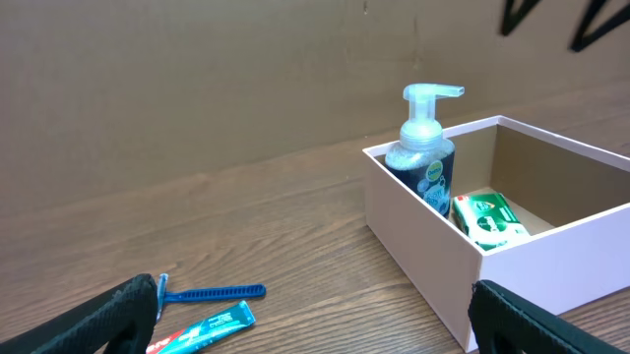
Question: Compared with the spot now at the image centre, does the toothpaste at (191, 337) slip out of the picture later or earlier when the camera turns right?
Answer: Earlier

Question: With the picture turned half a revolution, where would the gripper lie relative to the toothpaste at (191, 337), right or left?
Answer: Left

